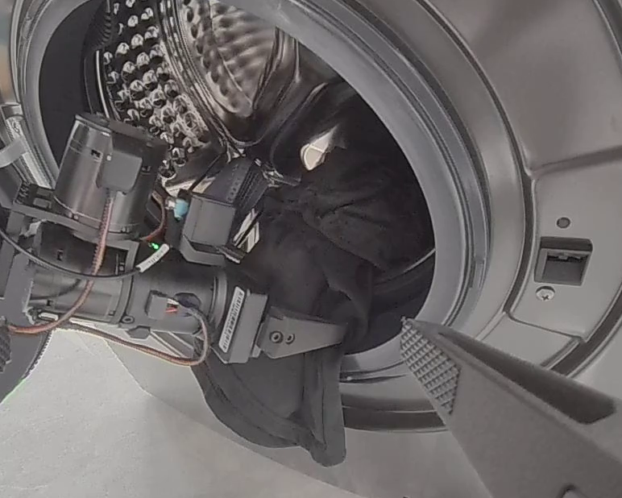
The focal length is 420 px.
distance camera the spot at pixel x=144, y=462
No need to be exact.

About 60 cm

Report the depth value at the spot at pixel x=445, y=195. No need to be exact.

About 18 cm

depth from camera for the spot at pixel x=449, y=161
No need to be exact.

About 16 cm

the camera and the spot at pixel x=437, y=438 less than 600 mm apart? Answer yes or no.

Yes

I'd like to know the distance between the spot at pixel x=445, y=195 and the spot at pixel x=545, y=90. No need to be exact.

About 6 cm

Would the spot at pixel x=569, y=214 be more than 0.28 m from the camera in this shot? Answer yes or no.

No

